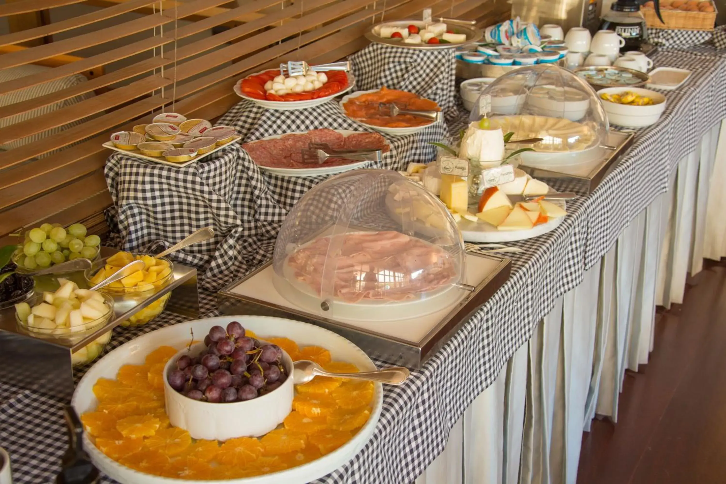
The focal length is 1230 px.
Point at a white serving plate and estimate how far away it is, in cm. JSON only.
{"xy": [162, 160], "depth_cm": 226.6}
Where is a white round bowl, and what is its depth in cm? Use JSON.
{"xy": [228, 413], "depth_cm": 168.8}
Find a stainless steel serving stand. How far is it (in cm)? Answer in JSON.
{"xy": [372, 336], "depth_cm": 193.4}
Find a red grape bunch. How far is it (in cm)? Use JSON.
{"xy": [229, 368], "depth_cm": 172.6}
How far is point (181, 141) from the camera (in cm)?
233.1
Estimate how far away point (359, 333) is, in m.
1.946
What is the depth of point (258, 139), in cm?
265.9
